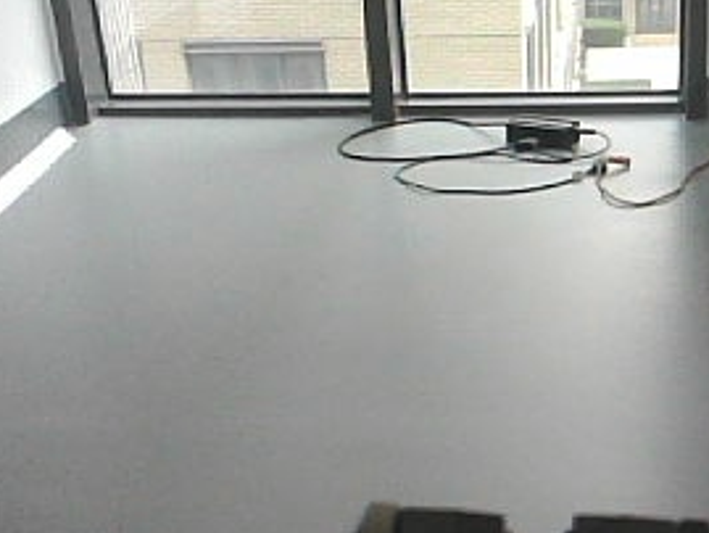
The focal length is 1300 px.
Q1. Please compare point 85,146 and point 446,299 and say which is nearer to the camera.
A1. point 446,299

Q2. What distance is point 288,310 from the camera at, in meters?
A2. 2.44

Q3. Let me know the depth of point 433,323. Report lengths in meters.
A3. 2.34

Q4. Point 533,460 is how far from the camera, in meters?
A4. 1.87

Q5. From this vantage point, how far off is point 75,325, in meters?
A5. 2.45

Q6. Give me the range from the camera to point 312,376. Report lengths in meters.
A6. 2.19

